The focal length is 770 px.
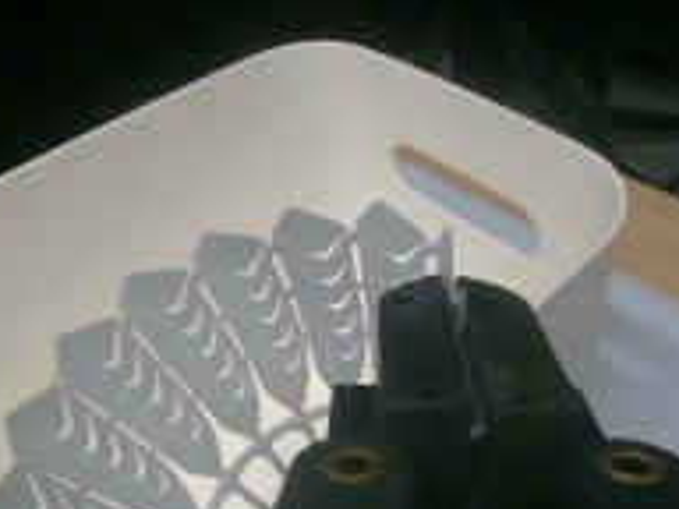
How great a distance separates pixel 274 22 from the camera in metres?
1.37

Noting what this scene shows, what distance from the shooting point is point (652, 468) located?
0.226ft

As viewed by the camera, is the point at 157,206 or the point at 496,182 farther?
the point at 157,206

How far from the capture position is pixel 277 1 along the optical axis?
135.3 cm

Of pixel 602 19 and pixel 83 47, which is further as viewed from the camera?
pixel 602 19

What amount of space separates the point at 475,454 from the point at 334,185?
11.82 inches

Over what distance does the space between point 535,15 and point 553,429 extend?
58.54 inches

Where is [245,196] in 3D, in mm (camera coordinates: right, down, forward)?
(-43, -26, 361)

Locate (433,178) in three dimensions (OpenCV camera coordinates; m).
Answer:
(0.063, -0.050, 0.515)

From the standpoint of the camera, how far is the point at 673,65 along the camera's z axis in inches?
55.99

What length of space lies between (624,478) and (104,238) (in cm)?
28.7

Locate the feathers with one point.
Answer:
(206, 358)

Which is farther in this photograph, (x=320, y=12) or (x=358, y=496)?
(x=320, y=12)

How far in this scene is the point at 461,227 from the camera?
1.084 ft

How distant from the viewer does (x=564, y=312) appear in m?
0.22

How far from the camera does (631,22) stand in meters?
1.40

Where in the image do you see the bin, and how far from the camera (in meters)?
(153,121), 0.315 meters

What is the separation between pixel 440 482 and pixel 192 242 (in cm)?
28.9

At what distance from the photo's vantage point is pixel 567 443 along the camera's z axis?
0.08 m
